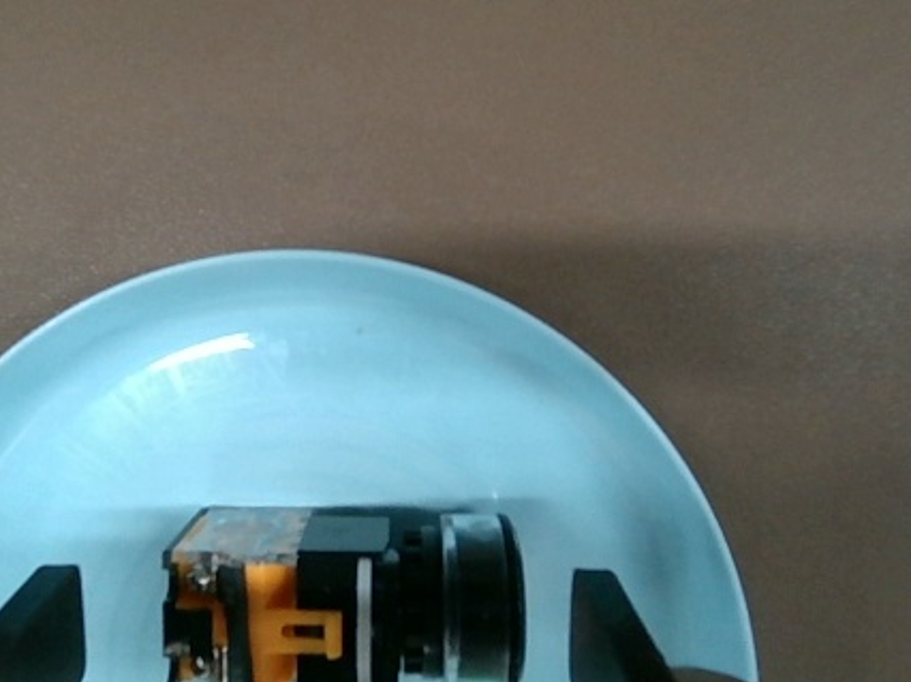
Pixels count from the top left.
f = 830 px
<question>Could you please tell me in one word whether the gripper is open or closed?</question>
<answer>Open</answer>
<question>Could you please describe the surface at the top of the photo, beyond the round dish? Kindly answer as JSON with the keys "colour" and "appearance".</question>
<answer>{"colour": "brown", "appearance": "plain, flat surface"}</answer>
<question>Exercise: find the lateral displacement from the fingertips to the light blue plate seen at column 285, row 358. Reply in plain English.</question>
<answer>Approximately 0.9 cm to the left.</answer>
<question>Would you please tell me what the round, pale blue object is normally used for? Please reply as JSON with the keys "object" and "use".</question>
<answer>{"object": "plate", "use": "serving or holding food"}</answer>
